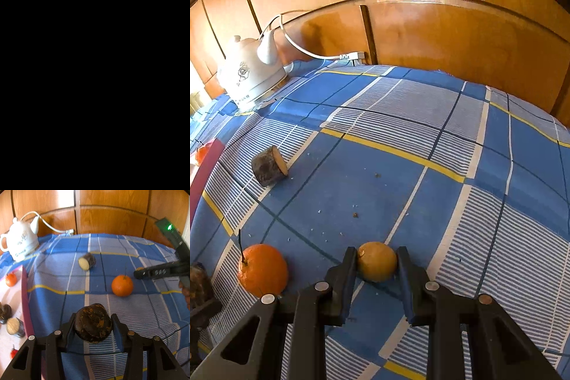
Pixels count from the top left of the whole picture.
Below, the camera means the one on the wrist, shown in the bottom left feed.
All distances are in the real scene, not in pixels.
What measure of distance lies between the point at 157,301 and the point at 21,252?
18.78 inches

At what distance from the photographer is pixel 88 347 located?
0.103 meters

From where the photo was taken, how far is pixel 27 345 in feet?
0.146

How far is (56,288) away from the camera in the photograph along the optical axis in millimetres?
170

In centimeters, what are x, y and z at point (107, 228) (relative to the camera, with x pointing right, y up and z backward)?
(6.8, 31.0, -41.8)

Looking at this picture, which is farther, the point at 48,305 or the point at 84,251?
the point at 84,251

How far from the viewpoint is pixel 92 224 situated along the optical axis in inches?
15.63

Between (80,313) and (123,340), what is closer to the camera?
(123,340)

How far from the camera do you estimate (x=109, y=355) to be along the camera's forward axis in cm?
9.5

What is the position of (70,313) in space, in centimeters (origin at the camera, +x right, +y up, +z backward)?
(-4.1, -4.6, -13.9)

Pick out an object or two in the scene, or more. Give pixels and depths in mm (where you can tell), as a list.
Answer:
- blue checked cloth (138,314): 141 mm
- orange (122,285): 149 mm
- white kettle (20,241)
- pink-rimmed tray (25,292): 150 mm

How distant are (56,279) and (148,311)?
0.204 metres

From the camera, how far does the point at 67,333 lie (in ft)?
0.228

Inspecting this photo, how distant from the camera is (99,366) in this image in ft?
0.273

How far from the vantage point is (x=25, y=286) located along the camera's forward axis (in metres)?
0.164

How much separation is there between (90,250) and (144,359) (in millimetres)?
313

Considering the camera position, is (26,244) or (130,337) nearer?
(130,337)

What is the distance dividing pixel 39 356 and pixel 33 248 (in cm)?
39.5
